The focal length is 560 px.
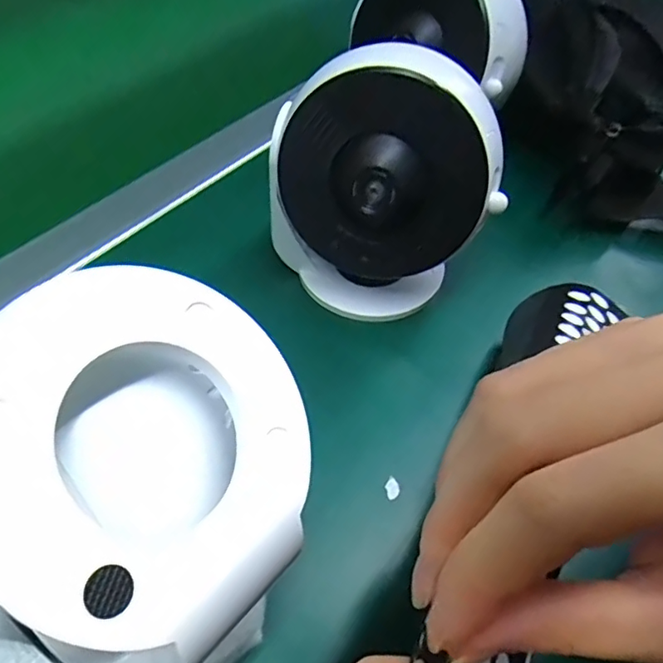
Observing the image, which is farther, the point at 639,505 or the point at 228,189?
the point at 228,189

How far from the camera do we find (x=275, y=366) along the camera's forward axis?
0.159m

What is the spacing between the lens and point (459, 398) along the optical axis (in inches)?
11.60

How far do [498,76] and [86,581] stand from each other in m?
0.317

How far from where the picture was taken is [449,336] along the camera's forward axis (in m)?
0.309

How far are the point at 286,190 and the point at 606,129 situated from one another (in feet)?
0.619

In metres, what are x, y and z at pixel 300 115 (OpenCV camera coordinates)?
(-0.014, -0.098, 0.251)

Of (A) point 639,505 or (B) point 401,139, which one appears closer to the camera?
(A) point 639,505

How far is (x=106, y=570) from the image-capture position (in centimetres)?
11.4

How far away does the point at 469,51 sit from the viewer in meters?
0.317

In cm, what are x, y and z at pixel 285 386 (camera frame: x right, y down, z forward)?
(-1.3, 1.6, 15.9)

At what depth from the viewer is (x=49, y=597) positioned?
106mm

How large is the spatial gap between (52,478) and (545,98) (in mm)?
350

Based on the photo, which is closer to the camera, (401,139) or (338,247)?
(401,139)

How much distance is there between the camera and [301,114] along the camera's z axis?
25.1cm

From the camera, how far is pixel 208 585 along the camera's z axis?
0.130m

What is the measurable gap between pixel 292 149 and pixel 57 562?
0.202 m

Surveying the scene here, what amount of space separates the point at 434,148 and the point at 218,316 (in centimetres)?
14.2

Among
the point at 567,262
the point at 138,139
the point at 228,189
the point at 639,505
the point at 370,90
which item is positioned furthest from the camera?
the point at 138,139

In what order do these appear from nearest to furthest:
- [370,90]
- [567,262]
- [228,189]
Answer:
[370,90], [228,189], [567,262]

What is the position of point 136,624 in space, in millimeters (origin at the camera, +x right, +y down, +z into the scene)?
(-40, 61, 116)

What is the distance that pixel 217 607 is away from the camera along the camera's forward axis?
0.129m

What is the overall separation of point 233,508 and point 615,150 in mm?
304
